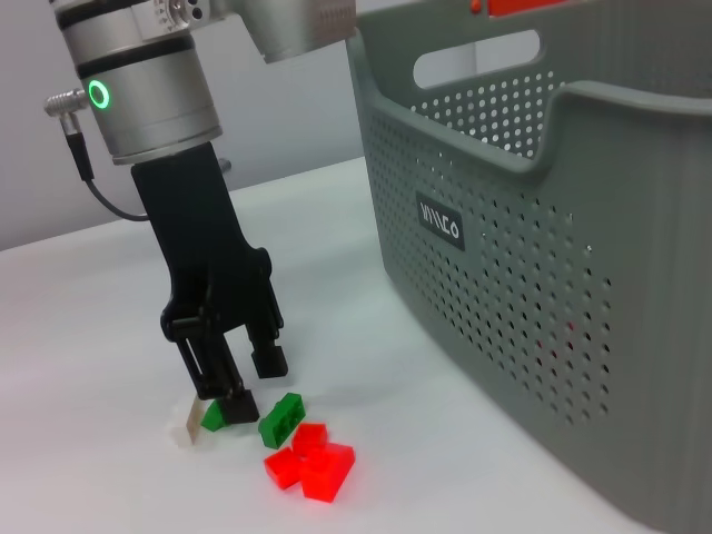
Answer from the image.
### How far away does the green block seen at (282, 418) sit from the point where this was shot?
The camera is 15.3 inches from the green block seen at (282, 418).

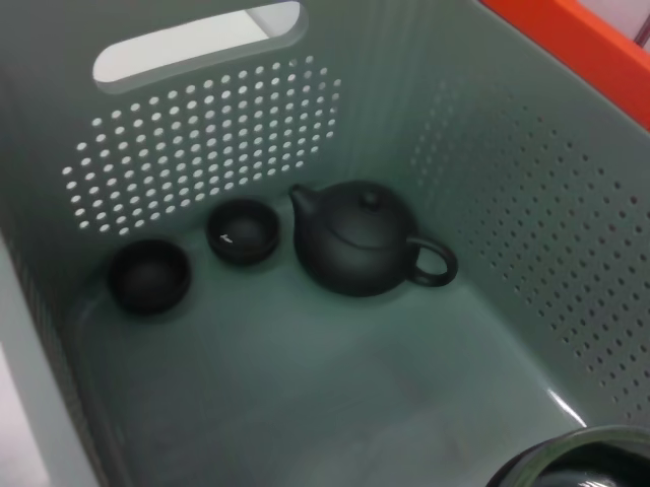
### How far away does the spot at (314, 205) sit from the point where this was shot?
The camera is 14.4 inches from the spot at (314, 205).

